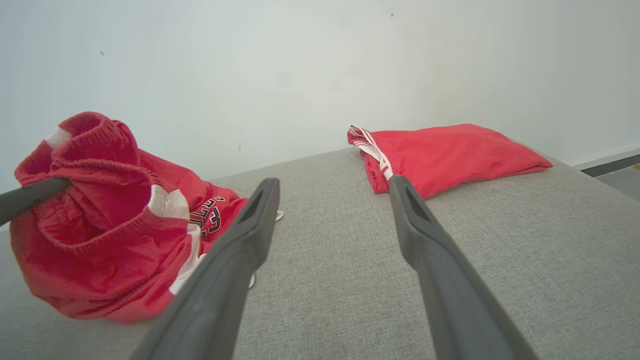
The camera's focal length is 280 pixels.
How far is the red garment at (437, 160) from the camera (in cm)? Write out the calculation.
True size: about 22.1 cm
Edge pixels: (364, 162), (546, 159)
Size in pixels = sqrt((546 - 364)^2 + (162 - 159)^2) = 182 px
Distance = focal length * true size / size in pixels = 280 * 22.1 / 182 = 34.0 cm
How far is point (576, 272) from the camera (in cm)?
20.7
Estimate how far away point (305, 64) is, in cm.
56.5
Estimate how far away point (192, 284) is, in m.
0.065
